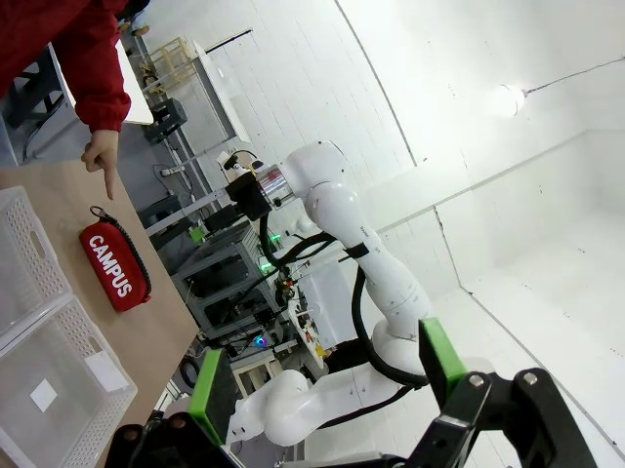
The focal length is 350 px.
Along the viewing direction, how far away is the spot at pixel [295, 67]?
3824 millimeters

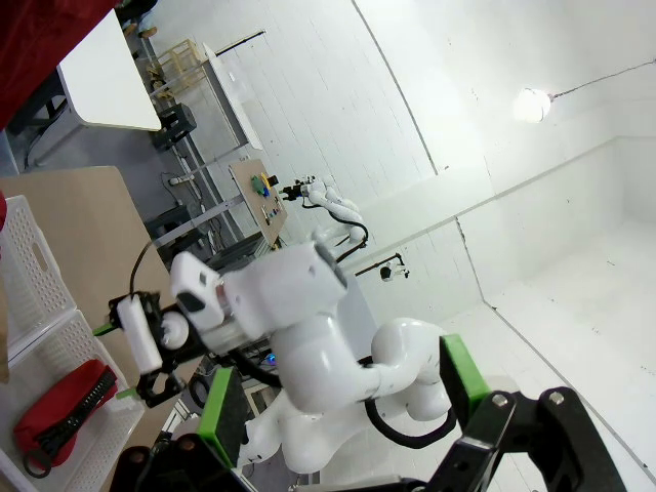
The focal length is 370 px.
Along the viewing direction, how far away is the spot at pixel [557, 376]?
2801 millimeters

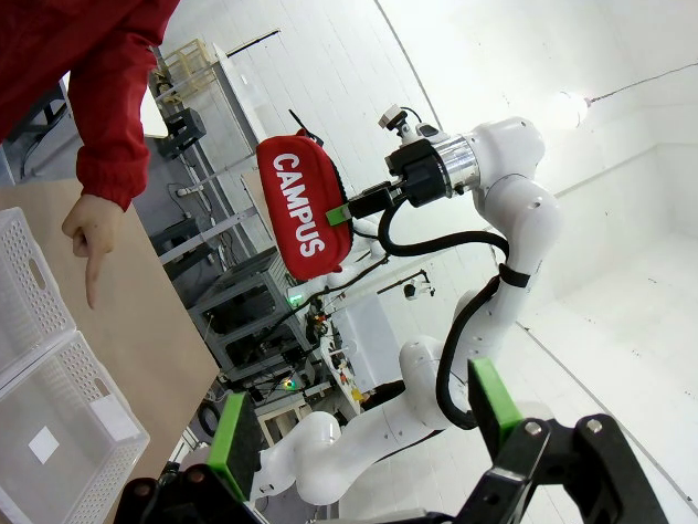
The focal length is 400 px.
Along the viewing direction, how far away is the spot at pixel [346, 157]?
4089 millimeters

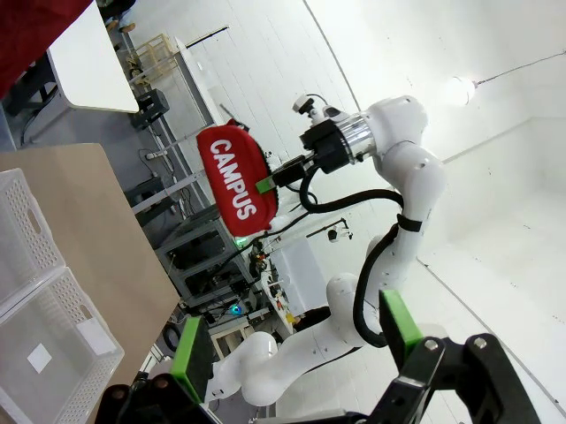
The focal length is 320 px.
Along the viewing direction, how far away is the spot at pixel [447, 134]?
3845 millimeters

